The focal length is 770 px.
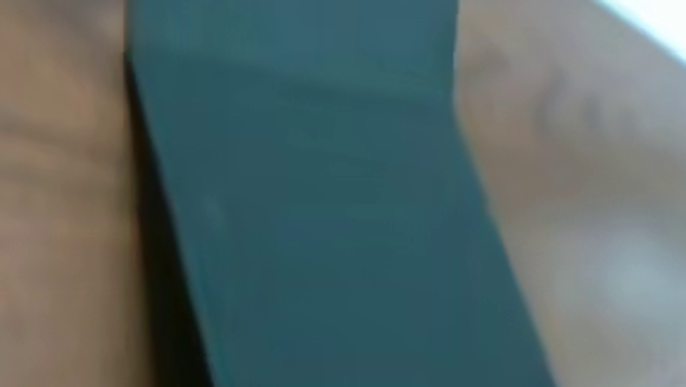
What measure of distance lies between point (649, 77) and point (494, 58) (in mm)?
275

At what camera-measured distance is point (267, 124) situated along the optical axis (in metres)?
0.272

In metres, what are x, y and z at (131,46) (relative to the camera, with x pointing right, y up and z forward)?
(-0.066, 0.046, 0.235)

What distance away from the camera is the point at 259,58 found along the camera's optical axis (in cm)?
28.1

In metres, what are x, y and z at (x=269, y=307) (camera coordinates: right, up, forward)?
(-0.023, -0.035, 0.239)

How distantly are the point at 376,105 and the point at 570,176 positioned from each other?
24.0 cm

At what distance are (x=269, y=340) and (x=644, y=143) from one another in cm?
50.6

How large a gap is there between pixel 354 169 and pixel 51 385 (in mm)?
139

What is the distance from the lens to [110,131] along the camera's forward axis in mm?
232

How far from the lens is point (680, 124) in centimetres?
73.4

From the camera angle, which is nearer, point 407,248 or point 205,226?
point 205,226

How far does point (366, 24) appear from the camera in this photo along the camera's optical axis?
33.3 cm

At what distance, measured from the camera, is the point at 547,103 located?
1.612 feet

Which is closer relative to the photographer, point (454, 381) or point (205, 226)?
point (205, 226)

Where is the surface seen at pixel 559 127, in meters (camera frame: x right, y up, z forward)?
(0.137, 0.043, 0.507)

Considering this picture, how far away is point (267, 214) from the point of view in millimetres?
255

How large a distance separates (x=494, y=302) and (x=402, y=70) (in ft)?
0.369

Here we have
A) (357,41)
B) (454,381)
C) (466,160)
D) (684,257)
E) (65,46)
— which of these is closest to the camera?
(65,46)

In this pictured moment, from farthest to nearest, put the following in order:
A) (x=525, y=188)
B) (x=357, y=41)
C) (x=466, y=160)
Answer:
(x=525, y=188) → (x=466, y=160) → (x=357, y=41)

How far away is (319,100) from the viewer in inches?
11.94

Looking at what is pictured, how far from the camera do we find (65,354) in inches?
8.84

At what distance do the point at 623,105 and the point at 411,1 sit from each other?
0.305 metres

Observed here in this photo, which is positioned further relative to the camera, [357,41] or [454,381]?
[357,41]
